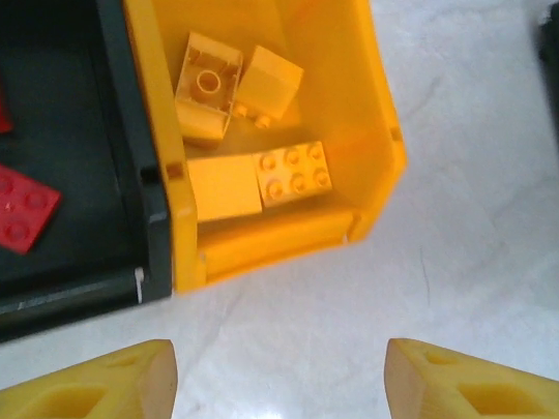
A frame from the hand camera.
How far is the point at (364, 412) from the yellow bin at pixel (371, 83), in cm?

21.9 centimetres

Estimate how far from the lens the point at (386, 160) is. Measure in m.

0.211 metres

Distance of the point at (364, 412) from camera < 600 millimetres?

yes

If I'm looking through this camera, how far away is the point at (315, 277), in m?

0.271 metres

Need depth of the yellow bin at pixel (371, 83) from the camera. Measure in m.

0.208 metres

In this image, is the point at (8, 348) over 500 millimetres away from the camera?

no

